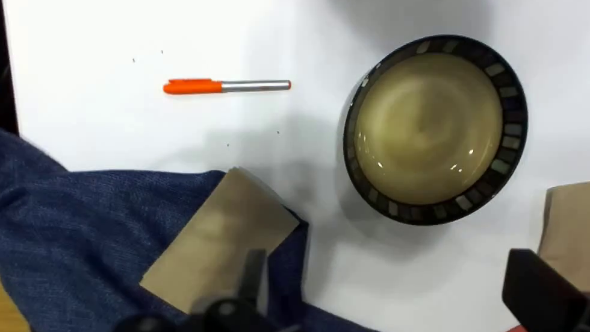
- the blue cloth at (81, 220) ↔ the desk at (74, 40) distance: 8 inches
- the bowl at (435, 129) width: 8 inches
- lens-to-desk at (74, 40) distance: 18 inches
